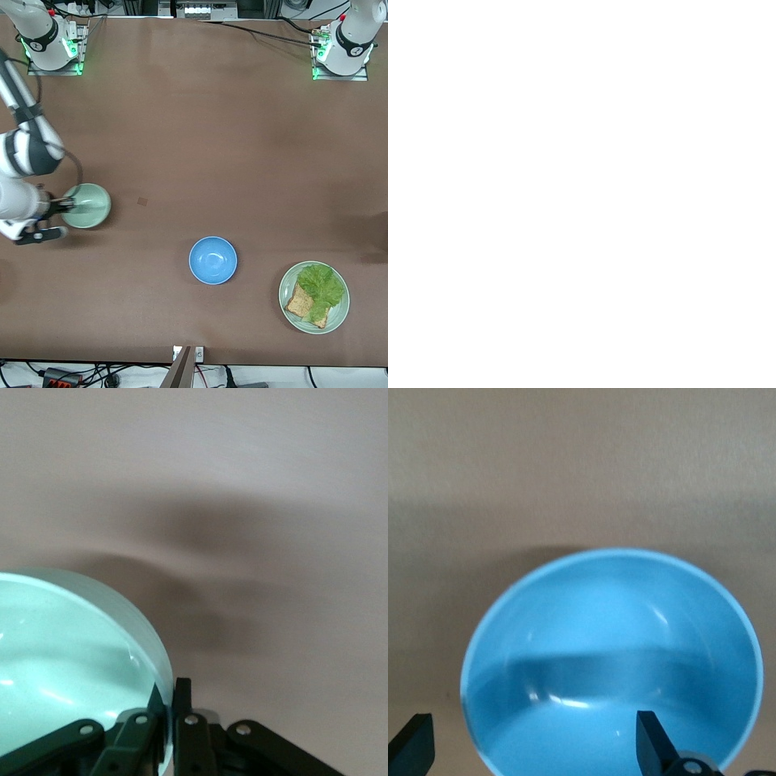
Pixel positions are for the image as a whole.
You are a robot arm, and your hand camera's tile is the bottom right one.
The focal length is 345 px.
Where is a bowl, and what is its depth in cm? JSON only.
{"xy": [613, 656], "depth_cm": 19.9}
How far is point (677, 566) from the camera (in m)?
0.14
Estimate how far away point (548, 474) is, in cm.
18.1
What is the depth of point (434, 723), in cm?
21.5
